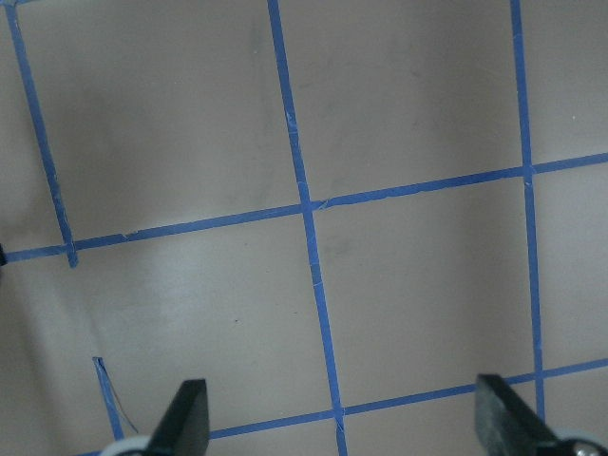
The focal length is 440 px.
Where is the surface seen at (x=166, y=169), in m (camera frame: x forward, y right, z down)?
(0.442, -0.144, -0.056)

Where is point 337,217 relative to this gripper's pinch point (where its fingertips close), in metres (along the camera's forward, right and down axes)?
(0.303, 0.019, -0.069)

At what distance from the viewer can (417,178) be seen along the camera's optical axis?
18.15 inches

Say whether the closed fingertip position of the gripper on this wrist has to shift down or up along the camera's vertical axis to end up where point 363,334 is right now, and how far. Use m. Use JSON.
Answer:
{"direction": "down", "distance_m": 0.062}

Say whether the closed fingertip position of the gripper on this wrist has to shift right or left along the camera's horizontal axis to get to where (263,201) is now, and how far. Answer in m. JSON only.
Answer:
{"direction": "left", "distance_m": 0.058}

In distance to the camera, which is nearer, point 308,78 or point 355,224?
point 308,78

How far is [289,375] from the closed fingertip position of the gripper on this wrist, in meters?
0.35

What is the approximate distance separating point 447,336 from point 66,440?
0.44 meters

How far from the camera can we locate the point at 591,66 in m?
0.45

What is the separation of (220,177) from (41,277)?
21.3 centimetres

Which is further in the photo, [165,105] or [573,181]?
[573,181]

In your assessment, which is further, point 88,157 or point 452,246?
point 452,246

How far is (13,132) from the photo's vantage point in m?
0.42

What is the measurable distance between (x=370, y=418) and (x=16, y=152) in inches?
18.52

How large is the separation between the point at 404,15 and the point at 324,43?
8.3cm

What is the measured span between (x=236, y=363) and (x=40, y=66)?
35.7cm

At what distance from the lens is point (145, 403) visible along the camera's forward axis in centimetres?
48.3

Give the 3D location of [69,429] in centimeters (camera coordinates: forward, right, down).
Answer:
(48.2, -26.5, 22.6)

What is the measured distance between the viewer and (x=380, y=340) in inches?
19.30

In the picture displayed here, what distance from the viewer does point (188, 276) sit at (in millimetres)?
463

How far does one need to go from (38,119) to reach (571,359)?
2.073 feet

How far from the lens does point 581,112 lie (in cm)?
46.0

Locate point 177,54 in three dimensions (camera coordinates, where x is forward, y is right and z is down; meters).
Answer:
(0.423, -0.128, -0.165)

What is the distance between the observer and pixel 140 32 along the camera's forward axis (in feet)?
1.37

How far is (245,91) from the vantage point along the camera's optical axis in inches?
17.07
